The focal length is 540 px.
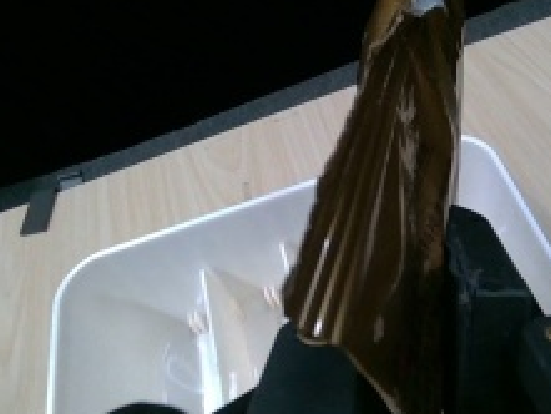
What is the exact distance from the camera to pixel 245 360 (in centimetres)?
33.6

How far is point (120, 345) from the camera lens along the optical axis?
0.32 metres

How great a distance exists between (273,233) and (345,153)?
0.799 ft

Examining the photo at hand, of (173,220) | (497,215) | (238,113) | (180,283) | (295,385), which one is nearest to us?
(295,385)

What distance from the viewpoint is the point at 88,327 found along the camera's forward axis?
301 mm

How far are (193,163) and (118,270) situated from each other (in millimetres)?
172

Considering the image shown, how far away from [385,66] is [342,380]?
0.04m

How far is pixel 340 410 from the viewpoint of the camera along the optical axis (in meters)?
0.06

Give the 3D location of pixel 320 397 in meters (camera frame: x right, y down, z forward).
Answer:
(0.005, 0.022, 0.062)

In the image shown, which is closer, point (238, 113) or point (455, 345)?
point (455, 345)

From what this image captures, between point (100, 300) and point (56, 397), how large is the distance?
0.06 m

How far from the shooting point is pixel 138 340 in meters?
0.33

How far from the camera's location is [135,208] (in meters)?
0.45

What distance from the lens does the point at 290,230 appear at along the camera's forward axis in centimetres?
30.9

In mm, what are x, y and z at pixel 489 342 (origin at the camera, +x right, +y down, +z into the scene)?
(29, 19, 71)

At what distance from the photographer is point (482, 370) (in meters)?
0.07

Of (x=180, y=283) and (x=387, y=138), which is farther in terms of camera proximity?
(x=180, y=283)

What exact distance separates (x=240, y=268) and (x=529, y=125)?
240 millimetres

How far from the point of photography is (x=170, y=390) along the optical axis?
0.34 m

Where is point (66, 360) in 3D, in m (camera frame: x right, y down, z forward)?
(-0.098, 0.073, 0.275)

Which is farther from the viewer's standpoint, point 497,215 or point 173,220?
point 173,220

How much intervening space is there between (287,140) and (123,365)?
0.21m

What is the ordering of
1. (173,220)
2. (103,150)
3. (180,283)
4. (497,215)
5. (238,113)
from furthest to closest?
(103,150), (238,113), (173,220), (180,283), (497,215)
